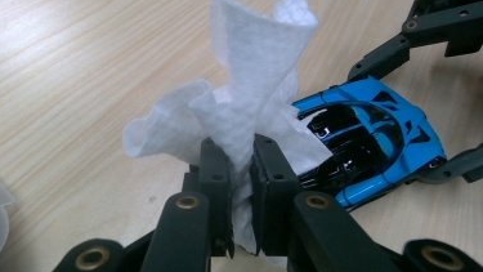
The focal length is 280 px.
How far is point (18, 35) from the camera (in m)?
0.194
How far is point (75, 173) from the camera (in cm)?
14.7
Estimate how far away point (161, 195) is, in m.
0.146
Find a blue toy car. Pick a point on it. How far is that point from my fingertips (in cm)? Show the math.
Where the fingertips would meet: at (234, 159), depth ≈ 11.4 cm
Blue toy car: at (375, 132), depth ≈ 14.9 cm
Forward = object depth - fingertip depth = 14.9 - 11.4 = 3.5 cm
Right of the fingertips ≈ 7.9 cm
Down from the fingertips ≈ -1.2 cm
Distance = √(forward² + right² + down²) = √(3.5² + 7.9² + (-1.2)²) = 8.7 cm
